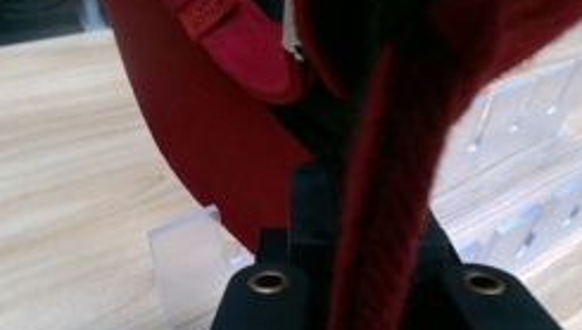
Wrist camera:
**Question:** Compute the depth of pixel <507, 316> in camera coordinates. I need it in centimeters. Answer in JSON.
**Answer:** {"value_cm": 6.7}

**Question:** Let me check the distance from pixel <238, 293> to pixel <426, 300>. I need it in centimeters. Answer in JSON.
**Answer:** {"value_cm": 2.9}

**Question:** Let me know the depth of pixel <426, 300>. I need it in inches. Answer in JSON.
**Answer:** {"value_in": 3.1}

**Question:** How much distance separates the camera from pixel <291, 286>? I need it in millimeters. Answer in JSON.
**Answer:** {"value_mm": 74}

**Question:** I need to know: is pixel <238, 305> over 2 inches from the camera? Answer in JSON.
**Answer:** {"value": true}

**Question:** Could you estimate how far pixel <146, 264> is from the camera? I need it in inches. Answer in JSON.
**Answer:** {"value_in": 14.3}

